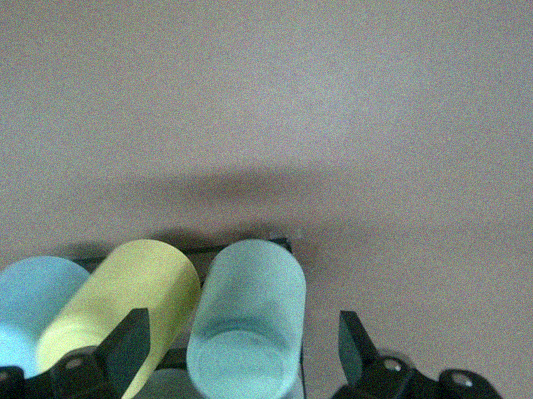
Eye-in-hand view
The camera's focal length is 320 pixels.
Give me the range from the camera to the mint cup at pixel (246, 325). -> roughly 16.4 centimetres
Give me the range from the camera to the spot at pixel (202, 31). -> roughly 28.0 centimetres
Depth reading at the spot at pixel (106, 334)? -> roughly 16.2 centimetres
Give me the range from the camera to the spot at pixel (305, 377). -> roughly 34.1 centimetres
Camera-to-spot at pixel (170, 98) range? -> roughly 29.0 centimetres
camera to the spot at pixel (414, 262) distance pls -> roughly 31.6 centimetres
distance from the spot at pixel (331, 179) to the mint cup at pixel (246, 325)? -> roughly 17.6 centimetres
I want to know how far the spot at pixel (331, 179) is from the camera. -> roughly 30.2 centimetres
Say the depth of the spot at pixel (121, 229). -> roughly 31.3 centimetres
